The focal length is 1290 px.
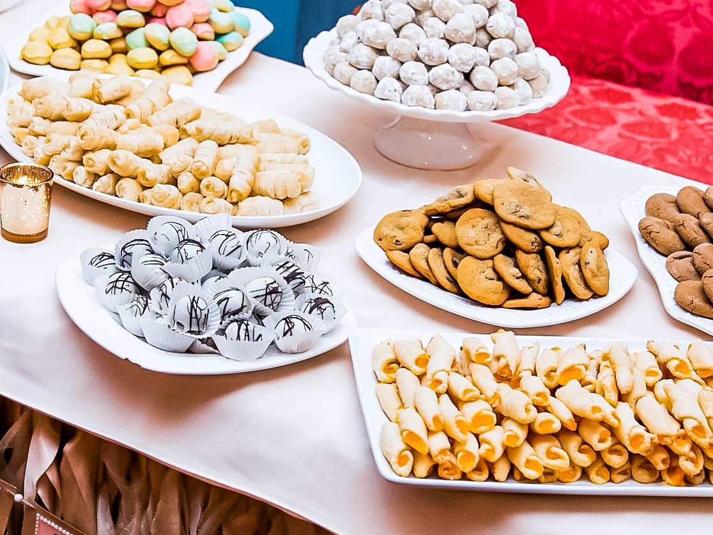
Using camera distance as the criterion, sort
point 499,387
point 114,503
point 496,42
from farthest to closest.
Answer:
point 496,42 → point 114,503 → point 499,387

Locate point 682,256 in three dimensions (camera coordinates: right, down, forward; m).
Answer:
(0.37, -0.01, 1.44)

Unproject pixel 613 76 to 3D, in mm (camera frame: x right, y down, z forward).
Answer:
(546, -405, 2737)

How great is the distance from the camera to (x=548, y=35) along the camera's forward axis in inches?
109

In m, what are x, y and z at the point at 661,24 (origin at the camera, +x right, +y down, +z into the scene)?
(0.63, -0.50, 2.66)

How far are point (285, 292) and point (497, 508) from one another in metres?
0.30

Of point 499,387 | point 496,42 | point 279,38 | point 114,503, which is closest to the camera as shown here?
point 499,387

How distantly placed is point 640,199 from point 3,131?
77cm

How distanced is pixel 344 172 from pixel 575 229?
1.01ft

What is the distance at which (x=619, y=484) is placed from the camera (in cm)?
108

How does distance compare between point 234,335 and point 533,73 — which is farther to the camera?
point 533,73

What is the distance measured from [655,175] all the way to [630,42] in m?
1.06

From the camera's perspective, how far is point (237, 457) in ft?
3.90

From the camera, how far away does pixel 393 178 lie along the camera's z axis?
5.36 ft

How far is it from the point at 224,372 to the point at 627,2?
5.76ft

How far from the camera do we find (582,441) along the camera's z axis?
1100 mm

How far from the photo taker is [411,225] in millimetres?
1401

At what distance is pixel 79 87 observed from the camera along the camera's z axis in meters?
1.64

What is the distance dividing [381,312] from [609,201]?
1.47 feet

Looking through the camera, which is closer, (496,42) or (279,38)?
(496,42)

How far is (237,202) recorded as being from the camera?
144 centimetres

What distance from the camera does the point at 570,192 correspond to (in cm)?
165

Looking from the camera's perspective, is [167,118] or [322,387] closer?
[322,387]
